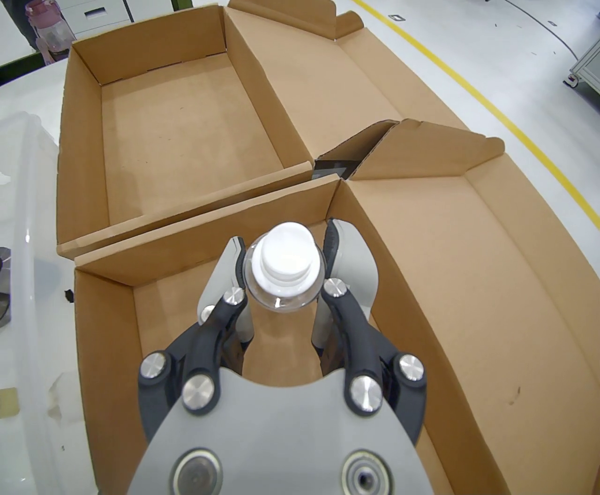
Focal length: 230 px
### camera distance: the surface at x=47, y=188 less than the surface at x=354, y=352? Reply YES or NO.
NO

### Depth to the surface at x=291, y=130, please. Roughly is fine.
21 centimeters

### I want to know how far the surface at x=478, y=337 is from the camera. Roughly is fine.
15 centimeters

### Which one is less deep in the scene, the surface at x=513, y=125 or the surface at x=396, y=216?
The surface at x=396, y=216

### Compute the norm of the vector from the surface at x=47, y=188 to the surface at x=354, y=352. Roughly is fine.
25 centimeters

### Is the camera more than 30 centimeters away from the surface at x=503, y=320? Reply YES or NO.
NO

